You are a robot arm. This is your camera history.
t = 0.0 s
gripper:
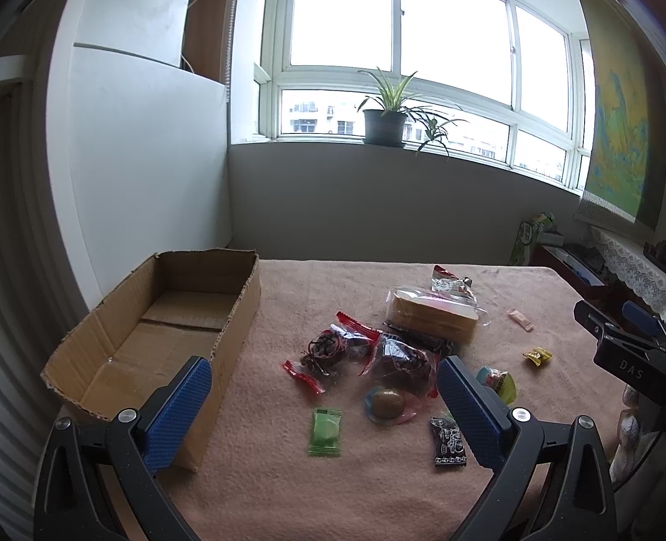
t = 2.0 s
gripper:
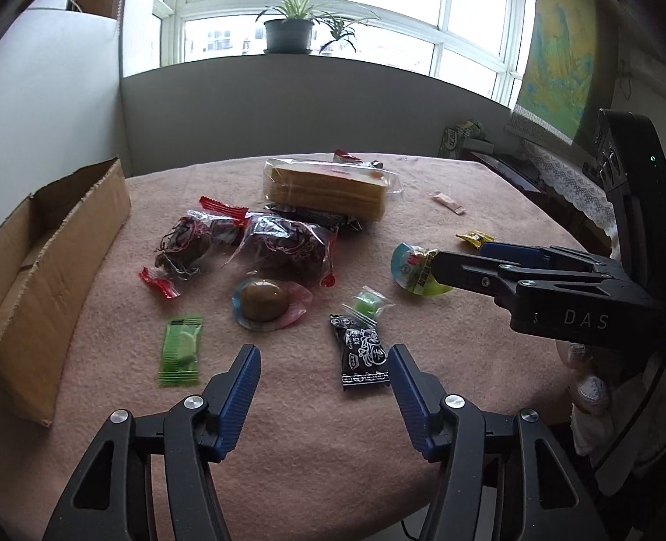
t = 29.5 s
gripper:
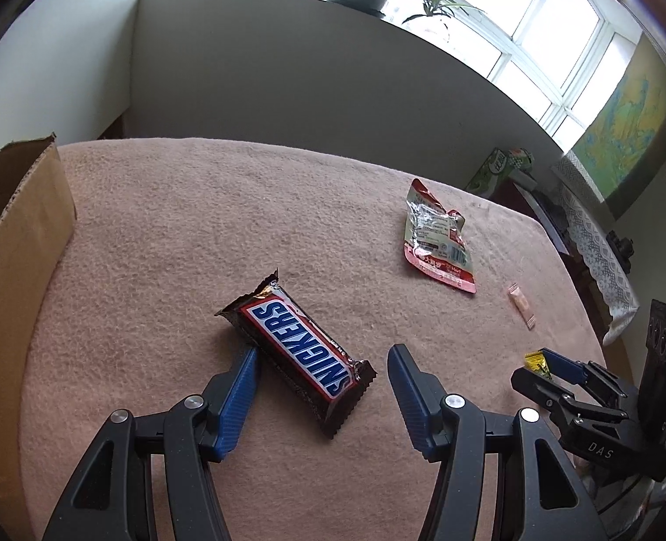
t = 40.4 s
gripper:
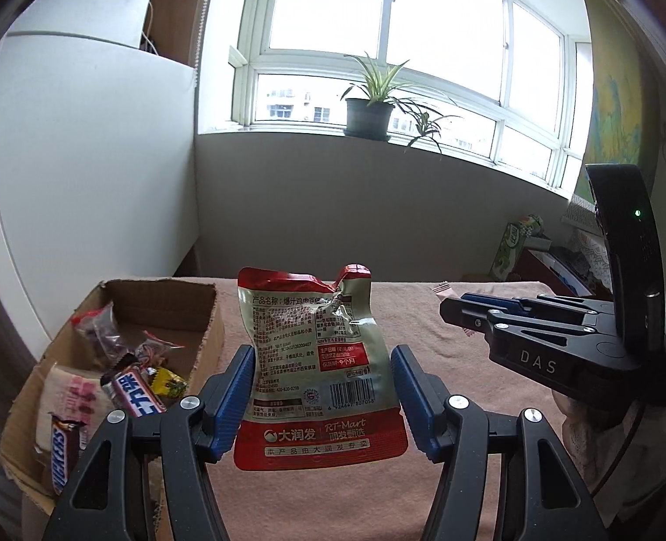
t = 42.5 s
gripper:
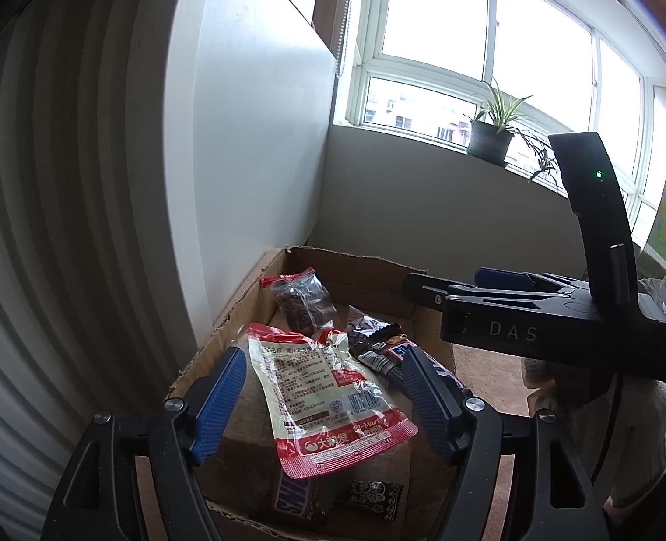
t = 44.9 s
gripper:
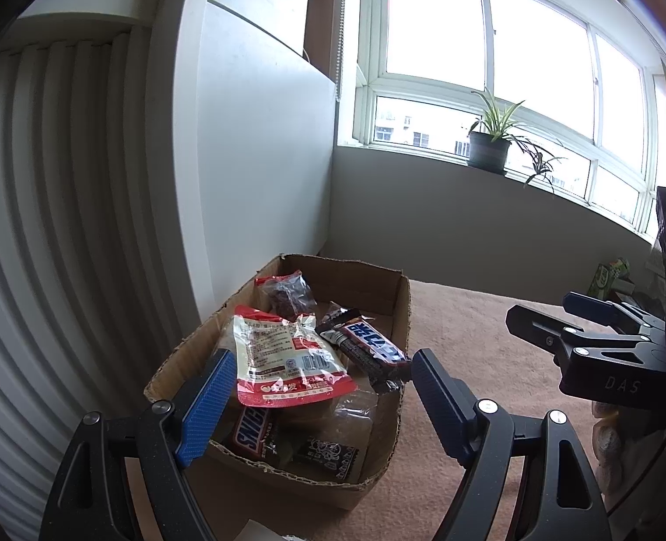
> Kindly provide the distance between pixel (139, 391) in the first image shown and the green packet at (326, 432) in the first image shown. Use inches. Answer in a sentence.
I'd say 7 in.
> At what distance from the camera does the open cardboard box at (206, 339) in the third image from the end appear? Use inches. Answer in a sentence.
The open cardboard box at (206, 339) in the third image from the end sits about 8 in away.
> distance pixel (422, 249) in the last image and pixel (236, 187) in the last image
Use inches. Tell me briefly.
roughly 27 in
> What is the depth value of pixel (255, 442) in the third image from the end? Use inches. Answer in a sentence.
The camera is 4 in from pixel (255, 442) in the third image from the end.
